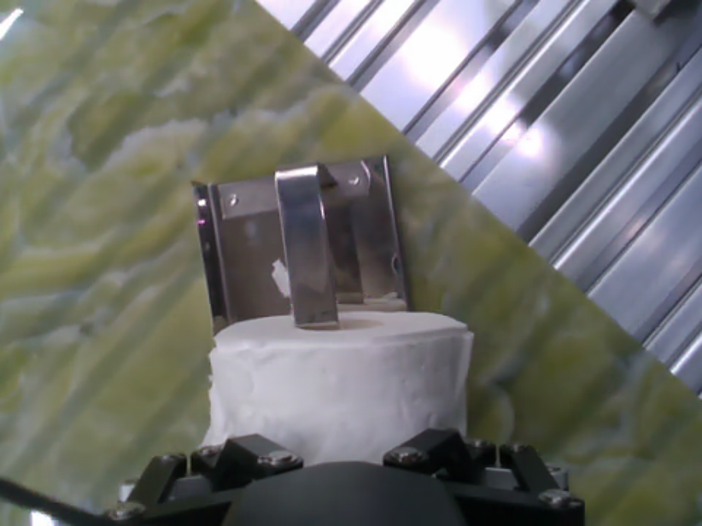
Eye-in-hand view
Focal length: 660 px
In the actual world, point x=51, y=503 is how far from point x=182, y=262? Round it. Spell it out.
fourteen centimetres
In the actual world, point x=206, y=157 is how far from point x=107, y=187? Round it. Spell it out.
five centimetres
In the actual world, point x=79, y=453 is how far from point x=98, y=53? Round it. Spell it out.
twenty-one centimetres
what depth is point x=182, y=262 at
Round it. Spell it out.
thirty-five centimetres
Quick one: depth of point x=79, y=453? Round it. Spell it out.
thirty-five centimetres
How far back from the lens is point x=206, y=157? Round it. Spell it out.
thirty-five centimetres
the depth at point x=51, y=503? Round it. Spell it out.
thirty-four centimetres
